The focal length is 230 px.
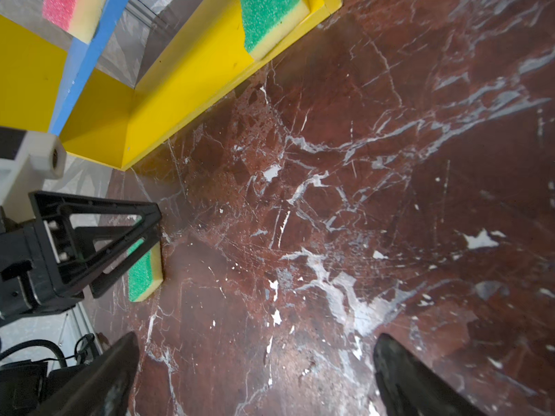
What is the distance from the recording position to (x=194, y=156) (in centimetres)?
33.1

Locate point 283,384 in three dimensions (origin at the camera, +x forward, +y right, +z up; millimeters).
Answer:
(183, 4, -129)

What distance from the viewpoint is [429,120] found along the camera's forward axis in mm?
161

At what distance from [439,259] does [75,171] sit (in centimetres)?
76.0

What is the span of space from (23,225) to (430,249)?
0.268 meters

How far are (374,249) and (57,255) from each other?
0.679 ft

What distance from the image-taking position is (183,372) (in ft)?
0.837

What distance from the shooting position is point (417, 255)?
0.150m

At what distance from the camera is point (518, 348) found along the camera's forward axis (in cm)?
12.0

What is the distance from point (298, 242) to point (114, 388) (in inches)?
5.87

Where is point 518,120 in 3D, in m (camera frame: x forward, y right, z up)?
(0.137, 0.125, 0.043)

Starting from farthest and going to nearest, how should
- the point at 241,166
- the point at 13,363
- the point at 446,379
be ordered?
the point at 13,363
the point at 241,166
the point at 446,379

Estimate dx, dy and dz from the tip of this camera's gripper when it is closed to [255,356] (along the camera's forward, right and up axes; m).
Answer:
(0.110, -0.009, -0.071)

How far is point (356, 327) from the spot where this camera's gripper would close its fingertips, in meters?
0.096

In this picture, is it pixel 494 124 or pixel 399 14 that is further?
pixel 399 14

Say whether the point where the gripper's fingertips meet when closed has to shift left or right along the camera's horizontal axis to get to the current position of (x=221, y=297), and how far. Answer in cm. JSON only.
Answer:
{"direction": "left", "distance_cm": 4.9}

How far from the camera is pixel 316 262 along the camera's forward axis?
0.188 metres

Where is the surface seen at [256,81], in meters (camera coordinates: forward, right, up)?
(0.277, -0.026, 0.140)

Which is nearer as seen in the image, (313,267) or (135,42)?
(313,267)

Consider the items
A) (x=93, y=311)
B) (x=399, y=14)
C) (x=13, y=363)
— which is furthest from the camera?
(x=93, y=311)

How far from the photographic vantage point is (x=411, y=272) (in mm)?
150

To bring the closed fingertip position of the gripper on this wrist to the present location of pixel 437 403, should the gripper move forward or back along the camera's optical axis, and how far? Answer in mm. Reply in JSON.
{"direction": "back", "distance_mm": 27}

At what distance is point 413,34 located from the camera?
17.8cm

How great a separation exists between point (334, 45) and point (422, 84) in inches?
3.56

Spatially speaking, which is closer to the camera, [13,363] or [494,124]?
[494,124]

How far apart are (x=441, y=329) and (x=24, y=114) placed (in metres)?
0.631

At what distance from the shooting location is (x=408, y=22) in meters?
0.182
